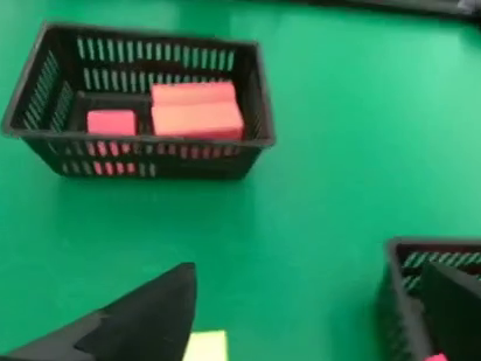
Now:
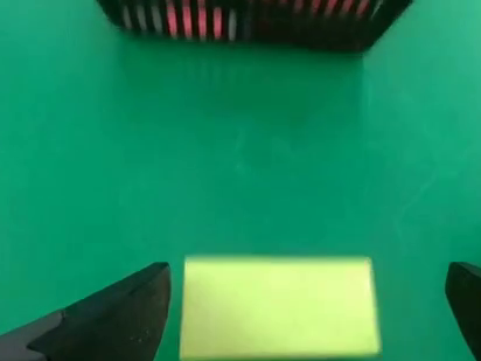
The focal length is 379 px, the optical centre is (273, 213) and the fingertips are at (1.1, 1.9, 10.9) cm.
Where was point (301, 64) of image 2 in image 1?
[194, 190]
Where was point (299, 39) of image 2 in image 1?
[190, 173]
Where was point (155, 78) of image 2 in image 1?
[86, 208]
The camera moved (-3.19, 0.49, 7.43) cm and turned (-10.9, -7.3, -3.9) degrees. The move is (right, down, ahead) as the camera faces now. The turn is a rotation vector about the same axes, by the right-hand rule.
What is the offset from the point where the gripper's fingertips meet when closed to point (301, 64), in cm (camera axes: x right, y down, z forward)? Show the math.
Match in image 1: (194, 190)
Lens distortion: small
Corrected for the turn = (194, 190) rotated by (10.9, 7.3, 3.9) degrees = (246, 113)
Disparity in x = 246 − 301 = -55 px
Pixels from centre = 246 − 273 = -27 px
Depth = (focal length × move right − pixels from centre × move ahead) / disparity = (379 × (-3.19) − (-27) × 7.43) / (-55) = (-1209.01 − (-200.61)) / (-55) = -1008.4 / (-55) = 18.3 cm
Right of the camera = (x − centre x) × depth / focal length = (301 − 273) × 18.3 / 379 = 1.4 cm
Down from the camera = (y − centre y) × depth / focal length = (64 − 213) × 18.3 / 379 = -7.2 cm
From the fingertips = (right, down, depth) − fingertips = (1.4, -7.2, 18.3) − (1.1, 1.9, 10.9) = (0.3, -9.1, 7.4) cm
If I closed now, would that point be between the fingertips? no
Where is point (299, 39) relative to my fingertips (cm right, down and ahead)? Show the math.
Match in image 1: (190, 173)
Lens distortion: small
Corrected for the turn = (190, 173) rotated by (10.9, 7.3, 3.9) degrees = (243, 95)
Disparity in x = 243 − 299 = -56 px
Pixels from centre = 243 − 273 = -30 px
Depth = (focal length × move right − pixels from centre × move ahead) / disparity = (379 × (-3.19) − (-30) × 7.43) / (-56) = (-1209.01 − (-222.9)) / (-56) = -986.11 / (-56) = 17.6 cm
Right of the camera = (x − centre x) × depth / focal length = (299 − 273) × 17.6 / 379 = 1.2 cm
Down from the camera = (y − centre y) × depth / focal length = (39 − 213) × 17.6 / 379 = -8.1 cm
From the fingertips = (right, down, depth) − fingertips = (1.2, -8.1, 17.6) − (1.1, 1.9, 10.9) = (0.1, -10.0, 6.7) cm
If I closed now, would that point be between the fingertips? no
